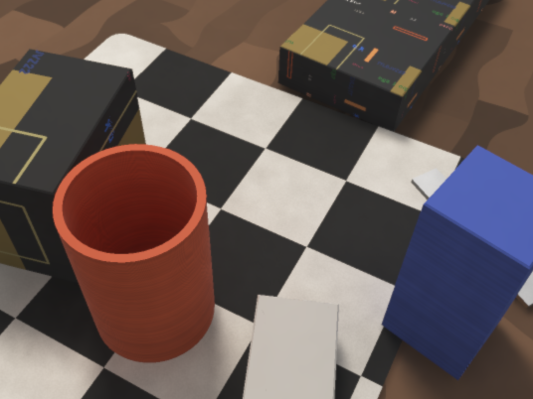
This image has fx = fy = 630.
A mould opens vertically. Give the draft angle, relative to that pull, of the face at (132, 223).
about 0 deg

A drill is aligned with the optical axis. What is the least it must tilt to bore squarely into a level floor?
about 39 deg

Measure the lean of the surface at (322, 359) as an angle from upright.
about 90 deg

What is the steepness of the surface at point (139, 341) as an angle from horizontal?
about 90 deg

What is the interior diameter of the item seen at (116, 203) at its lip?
about 5.7 cm

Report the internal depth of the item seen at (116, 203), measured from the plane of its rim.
about 8.9 cm

